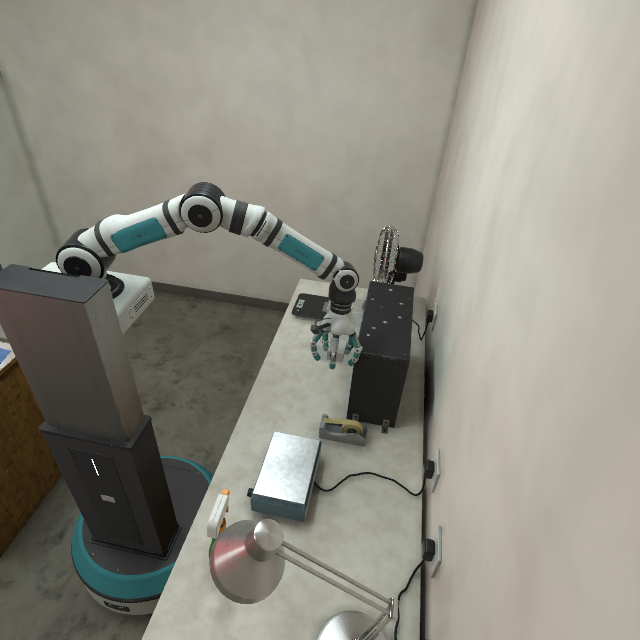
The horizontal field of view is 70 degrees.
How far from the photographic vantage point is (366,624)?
1.02 metres

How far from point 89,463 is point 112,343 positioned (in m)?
0.49

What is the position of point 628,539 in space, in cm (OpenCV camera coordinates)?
(24.6, 17.5, 36.3)

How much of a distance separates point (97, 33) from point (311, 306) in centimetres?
200.1

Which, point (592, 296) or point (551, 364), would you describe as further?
point (551, 364)

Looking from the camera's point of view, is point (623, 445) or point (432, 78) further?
point (432, 78)

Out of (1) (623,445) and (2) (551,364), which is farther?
(2) (551,364)

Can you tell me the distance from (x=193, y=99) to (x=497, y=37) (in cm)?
181.2

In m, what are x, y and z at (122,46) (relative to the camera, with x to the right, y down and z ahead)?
(-1.095, -1.517, 2.521)

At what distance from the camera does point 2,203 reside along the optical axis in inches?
114.24

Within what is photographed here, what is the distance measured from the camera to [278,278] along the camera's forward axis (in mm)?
3237

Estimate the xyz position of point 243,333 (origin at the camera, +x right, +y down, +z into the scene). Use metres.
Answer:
(-0.533, 0.094, 3.167)

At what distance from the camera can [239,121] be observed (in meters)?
2.64

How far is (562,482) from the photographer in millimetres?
491

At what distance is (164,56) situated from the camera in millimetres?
2510

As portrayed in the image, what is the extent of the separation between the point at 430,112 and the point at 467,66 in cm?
34.5

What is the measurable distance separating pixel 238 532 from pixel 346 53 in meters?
2.34

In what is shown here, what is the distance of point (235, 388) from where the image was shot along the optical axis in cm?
275.0

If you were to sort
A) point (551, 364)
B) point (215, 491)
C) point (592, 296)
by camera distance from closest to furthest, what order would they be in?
point (592, 296) → point (551, 364) → point (215, 491)

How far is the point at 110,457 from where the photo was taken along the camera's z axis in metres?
1.35

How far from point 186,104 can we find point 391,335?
205.5 cm

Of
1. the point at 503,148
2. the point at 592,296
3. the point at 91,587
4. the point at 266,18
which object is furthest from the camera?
the point at 266,18

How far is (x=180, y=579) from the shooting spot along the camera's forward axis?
1091mm
